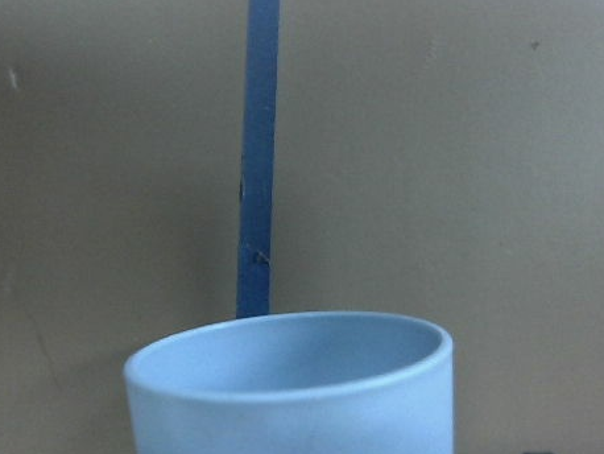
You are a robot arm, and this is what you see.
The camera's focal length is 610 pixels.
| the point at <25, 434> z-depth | 17.7 centimeters |
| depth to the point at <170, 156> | 19.0 centimeters |
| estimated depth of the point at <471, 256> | 20.6 centimeters |
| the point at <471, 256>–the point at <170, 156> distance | 10.4 centimeters |
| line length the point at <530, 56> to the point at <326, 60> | 7.2 centimeters |
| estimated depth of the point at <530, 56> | 21.4 centimeters |
